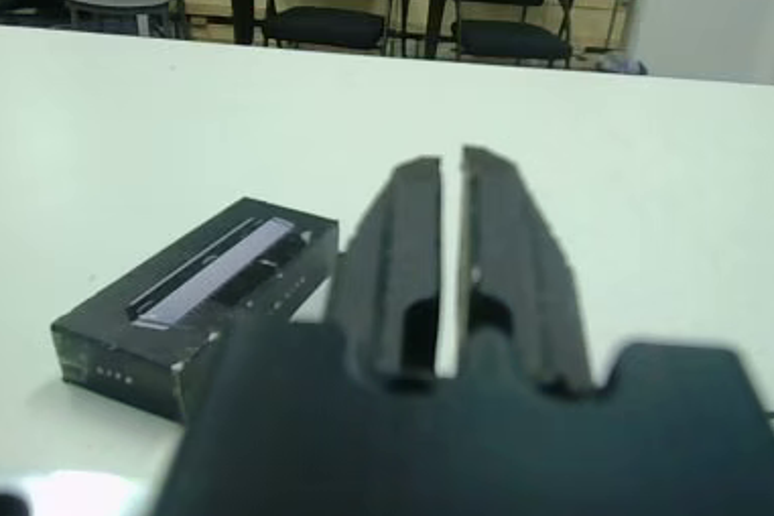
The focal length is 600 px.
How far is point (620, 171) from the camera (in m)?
0.431
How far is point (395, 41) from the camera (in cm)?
220.1
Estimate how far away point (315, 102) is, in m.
0.508
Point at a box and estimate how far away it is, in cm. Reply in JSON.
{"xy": [137, 344], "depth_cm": 19.9}
